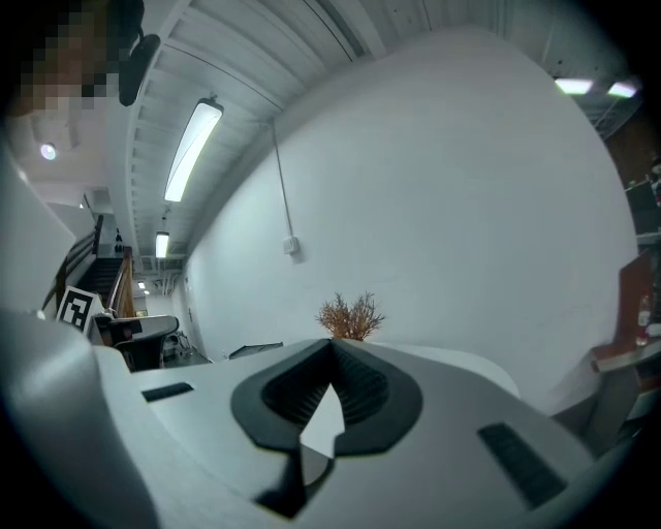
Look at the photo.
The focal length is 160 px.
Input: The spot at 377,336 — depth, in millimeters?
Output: around 645 millimeters
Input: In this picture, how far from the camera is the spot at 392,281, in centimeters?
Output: around 61.6 centimeters
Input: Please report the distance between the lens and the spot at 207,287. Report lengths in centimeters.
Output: around 190.6 centimeters
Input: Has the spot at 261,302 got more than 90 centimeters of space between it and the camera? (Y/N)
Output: Y
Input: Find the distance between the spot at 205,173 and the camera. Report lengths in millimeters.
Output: around 1400 millimeters
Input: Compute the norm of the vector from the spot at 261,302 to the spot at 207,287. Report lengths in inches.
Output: around 58.6 inches
